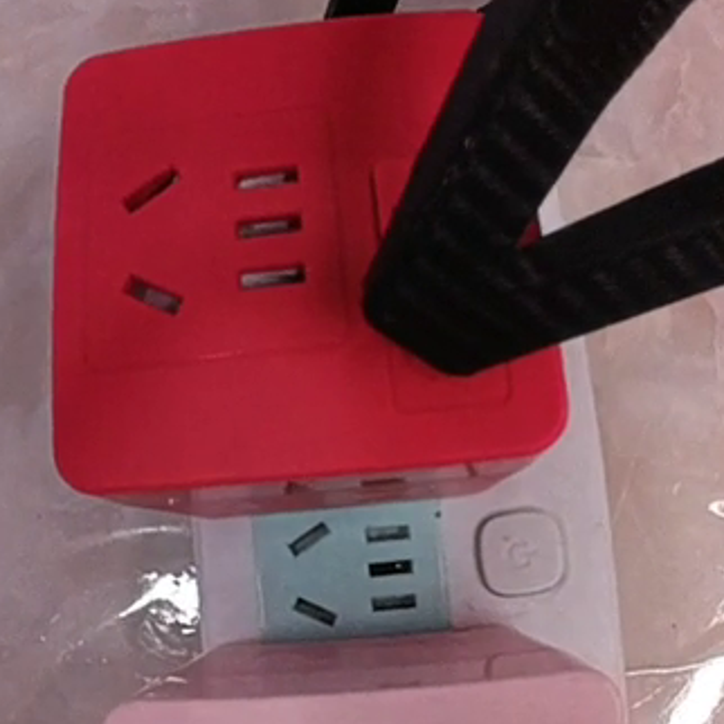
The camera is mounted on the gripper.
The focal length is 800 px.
Q: Ranking the objects by how close they appear to the image's bottom edge, closest first, does the red cube plug at (237, 165) rank above the white button at (522, 545)?
A: No
Q: Advising a photographer using on-camera flash on two matching objects: which risks being overexposed, the red cube plug at (237, 165) or the white button at (522, 545)?
A: The red cube plug
Q: Suppose another picture is butted against this photo's left edge. Is the white button at (522, 545) nearer that shared border than the opposite edge?
A: No
Q: If someone at the camera is told to take the leftmost of the two, which do they pick, the red cube plug at (237, 165) or the white button at (522, 545)?
A: The red cube plug
Q: Going from the top of the image toward the bottom, which do you get to later: the red cube plug at (237, 165) or the white button at (522, 545)?
A: The white button
Q: Is the sign of range_to(the red cube plug at (237, 165)) minus range_to(the white button at (522, 545)) negative or positive?
A: Negative
